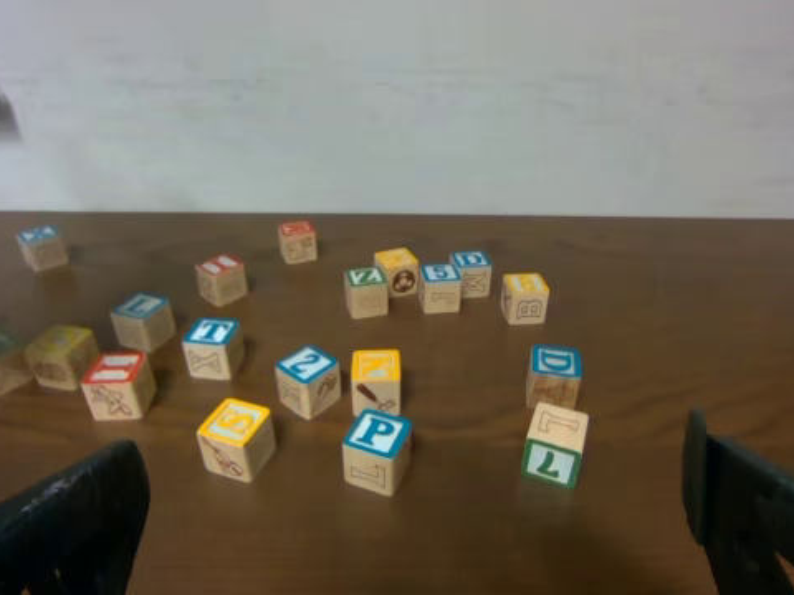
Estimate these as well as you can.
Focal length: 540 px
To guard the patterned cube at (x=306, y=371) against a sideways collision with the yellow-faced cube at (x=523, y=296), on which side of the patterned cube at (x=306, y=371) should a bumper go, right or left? right
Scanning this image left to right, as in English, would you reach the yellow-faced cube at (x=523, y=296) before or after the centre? after
